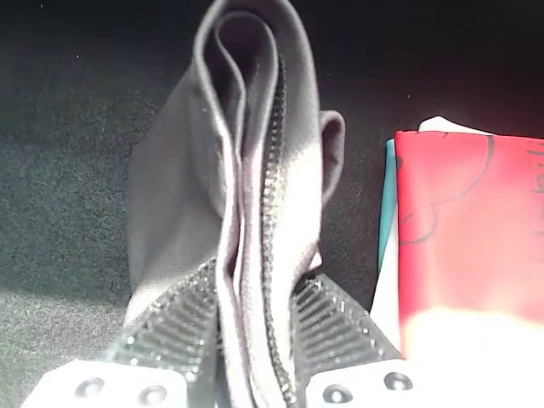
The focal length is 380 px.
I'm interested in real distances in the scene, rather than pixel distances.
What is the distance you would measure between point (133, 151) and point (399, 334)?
20.1cm

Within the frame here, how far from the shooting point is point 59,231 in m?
0.261

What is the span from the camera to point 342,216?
10.30 inches

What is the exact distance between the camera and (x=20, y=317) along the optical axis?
0.253 metres

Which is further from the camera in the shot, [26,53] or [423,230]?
[26,53]

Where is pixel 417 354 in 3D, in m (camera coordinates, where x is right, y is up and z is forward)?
(0.072, -0.075, 0.187)

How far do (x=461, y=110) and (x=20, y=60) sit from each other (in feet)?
1.038

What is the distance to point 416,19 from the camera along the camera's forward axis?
284 millimetres

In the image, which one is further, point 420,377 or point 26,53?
point 26,53

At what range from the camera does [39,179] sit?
266 millimetres

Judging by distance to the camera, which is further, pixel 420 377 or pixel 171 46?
pixel 171 46

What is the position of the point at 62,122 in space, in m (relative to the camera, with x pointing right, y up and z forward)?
(-0.144, 0.053, 0.271)

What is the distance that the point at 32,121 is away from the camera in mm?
272

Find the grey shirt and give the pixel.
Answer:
(239, 171)

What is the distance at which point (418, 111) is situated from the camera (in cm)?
27.3

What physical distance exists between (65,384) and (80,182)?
0.712 ft

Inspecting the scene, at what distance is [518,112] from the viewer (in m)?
0.273

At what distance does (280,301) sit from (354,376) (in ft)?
0.125
